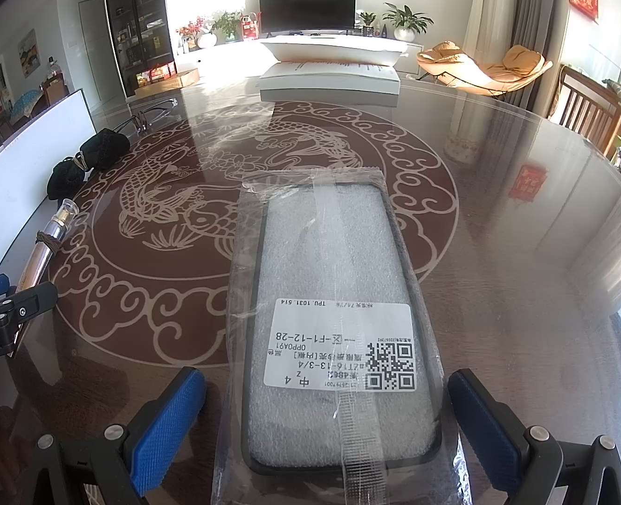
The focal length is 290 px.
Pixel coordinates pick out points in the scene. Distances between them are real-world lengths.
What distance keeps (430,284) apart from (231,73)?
3.014 meters

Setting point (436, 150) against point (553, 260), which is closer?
point (553, 260)

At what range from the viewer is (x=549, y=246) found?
0.164 m

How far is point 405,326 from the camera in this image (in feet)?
0.360

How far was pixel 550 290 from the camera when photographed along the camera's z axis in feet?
0.450

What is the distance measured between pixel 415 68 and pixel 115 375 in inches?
114.83

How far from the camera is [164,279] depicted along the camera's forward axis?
0.502 feet

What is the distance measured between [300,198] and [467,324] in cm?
11.9

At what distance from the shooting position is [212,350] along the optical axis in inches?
4.87

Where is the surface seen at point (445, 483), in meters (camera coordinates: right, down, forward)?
(0.047, 0.079, 0.067)

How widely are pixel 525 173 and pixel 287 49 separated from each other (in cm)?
38.9

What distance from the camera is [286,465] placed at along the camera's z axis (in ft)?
0.246

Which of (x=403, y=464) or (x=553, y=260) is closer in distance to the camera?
(x=403, y=464)

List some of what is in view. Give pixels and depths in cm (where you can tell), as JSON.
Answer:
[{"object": "tube", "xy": [47, 253]}, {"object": "clear plastic bag", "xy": [334, 341]}, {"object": "open book", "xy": [331, 73], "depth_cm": 36.6}]

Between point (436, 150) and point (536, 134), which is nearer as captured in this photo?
point (436, 150)

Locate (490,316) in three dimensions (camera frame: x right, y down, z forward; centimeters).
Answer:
(9.6, 3.2, 12.9)

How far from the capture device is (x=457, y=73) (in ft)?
4.584

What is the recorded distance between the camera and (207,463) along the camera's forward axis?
8.8cm
